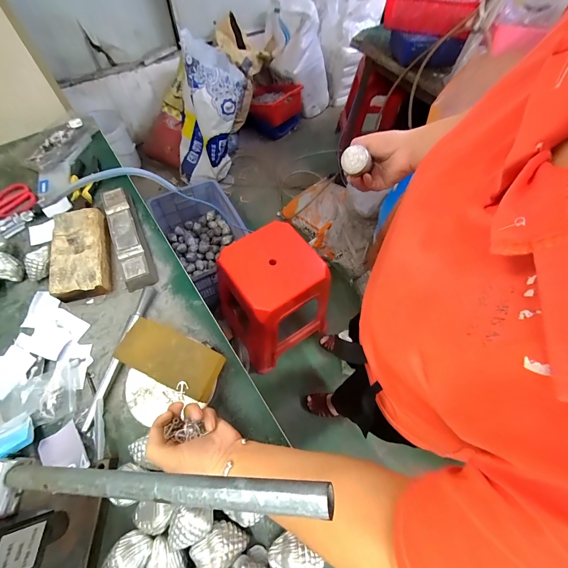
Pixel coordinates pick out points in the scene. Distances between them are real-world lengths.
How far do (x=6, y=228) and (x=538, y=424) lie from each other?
2.723 feet

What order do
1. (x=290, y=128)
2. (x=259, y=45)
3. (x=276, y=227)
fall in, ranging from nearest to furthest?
(x=276, y=227) → (x=259, y=45) → (x=290, y=128)

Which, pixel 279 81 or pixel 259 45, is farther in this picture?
pixel 279 81

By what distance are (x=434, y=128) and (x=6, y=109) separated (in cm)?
162.4

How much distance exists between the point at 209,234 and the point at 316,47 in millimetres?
1084

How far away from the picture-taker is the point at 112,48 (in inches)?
57.91

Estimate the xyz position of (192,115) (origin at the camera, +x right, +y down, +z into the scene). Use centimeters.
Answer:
(-44.5, -80.6, 133.6)

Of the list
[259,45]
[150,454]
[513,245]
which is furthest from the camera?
[259,45]

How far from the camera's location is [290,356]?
1.195m

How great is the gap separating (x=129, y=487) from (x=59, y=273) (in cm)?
43.3

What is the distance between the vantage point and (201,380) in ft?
1.244

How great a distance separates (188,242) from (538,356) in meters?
1.394

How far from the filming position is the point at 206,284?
1126mm

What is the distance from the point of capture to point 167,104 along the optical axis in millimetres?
1430

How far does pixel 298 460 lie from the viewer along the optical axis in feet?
0.921

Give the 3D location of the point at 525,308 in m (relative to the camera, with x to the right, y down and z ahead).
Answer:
(0.117, 0.012, 0.137)

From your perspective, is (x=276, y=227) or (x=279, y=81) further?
(x=279, y=81)

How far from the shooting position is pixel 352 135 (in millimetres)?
1507

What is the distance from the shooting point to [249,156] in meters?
1.670

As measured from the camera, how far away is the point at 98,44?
4.646 feet

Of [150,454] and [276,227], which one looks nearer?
[150,454]

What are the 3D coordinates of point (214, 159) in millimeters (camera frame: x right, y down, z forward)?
(-366, -646, 1443)

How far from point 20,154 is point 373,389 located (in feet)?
3.099
